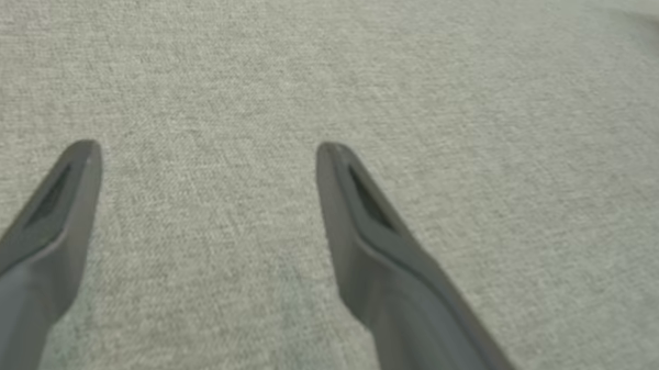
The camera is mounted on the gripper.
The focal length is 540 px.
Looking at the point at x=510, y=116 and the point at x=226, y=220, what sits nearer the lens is the point at x=226, y=220.
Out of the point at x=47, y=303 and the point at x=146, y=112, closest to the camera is the point at x=47, y=303.
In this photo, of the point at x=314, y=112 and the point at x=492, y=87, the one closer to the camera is the point at x=314, y=112.
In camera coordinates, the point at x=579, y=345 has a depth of 15.3 centimeters.
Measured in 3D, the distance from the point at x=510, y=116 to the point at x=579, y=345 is 9.2 centimeters.
